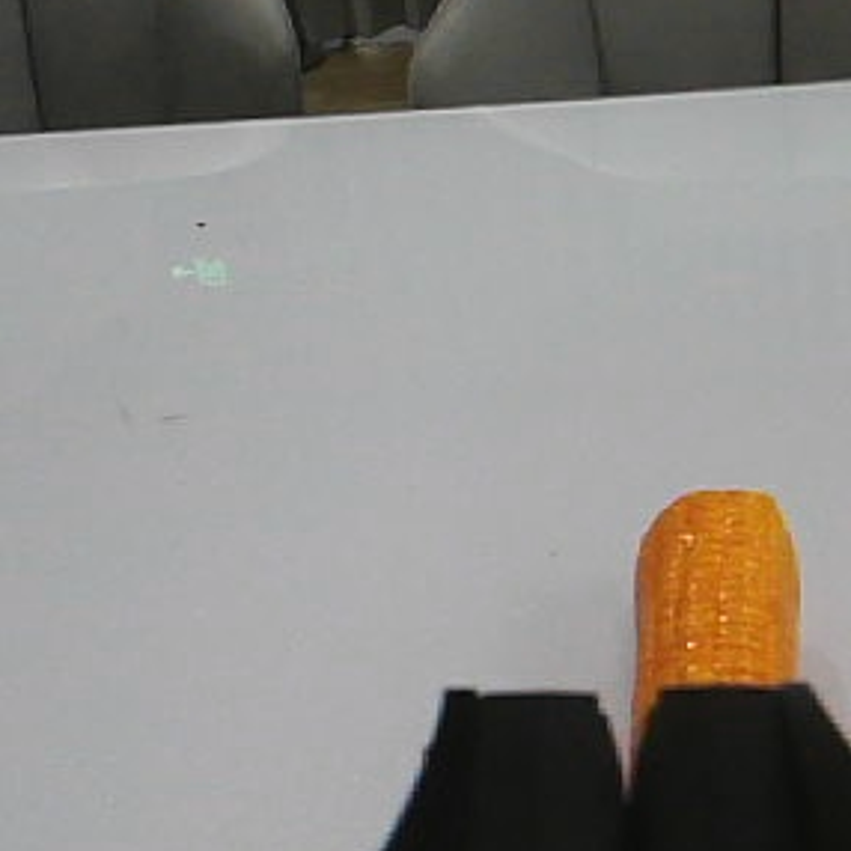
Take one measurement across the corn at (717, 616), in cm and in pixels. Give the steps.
Real size ≈ 4.0 cm
Edge pixels: (637, 614), (798, 618)
Size in the image = sqrt((798 - 637)^2 + (618 - 614)^2) = 161 px
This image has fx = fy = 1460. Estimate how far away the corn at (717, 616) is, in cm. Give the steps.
Distance from the camera = focal length * real size / size in the image = 1460 * 4.0 / 161 = 36.3 cm
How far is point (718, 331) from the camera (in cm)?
59.0
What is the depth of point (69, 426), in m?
0.57
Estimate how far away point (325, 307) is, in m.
0.65
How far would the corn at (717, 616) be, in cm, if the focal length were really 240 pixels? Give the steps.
Distance from the camera = focal length * real size / size in the image = 240 * 4.0 / 161 = 6.0 cm
